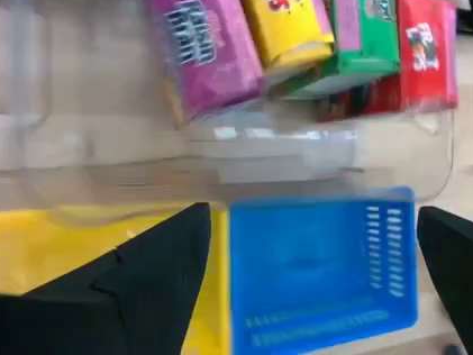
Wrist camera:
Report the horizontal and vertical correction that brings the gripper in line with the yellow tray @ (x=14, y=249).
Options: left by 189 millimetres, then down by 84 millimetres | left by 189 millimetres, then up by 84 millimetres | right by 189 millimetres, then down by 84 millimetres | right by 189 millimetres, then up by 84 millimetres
left by 189 millimetres, then down by 84 millimetres
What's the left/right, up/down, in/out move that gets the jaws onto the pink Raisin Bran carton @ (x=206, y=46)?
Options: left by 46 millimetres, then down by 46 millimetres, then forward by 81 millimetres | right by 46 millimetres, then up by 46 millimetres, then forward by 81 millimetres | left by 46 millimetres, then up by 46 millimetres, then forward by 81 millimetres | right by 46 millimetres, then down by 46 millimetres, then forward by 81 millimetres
left by 46 millimetres, then up by 46 millimetres, then forward by 81 millimetres
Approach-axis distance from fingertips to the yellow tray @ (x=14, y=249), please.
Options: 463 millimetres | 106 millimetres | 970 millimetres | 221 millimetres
106 millimetres
